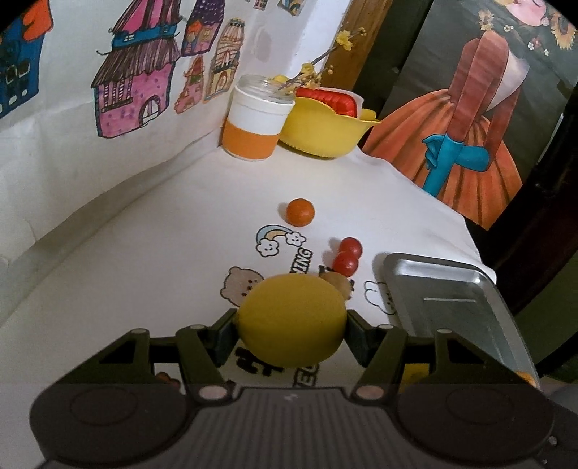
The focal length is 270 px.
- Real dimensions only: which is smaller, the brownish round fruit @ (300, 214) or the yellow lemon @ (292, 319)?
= brownish round fruit
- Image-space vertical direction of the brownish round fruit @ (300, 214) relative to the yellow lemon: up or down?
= up
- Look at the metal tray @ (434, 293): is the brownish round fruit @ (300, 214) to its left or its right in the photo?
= left
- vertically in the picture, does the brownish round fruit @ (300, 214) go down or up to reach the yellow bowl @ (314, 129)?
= up
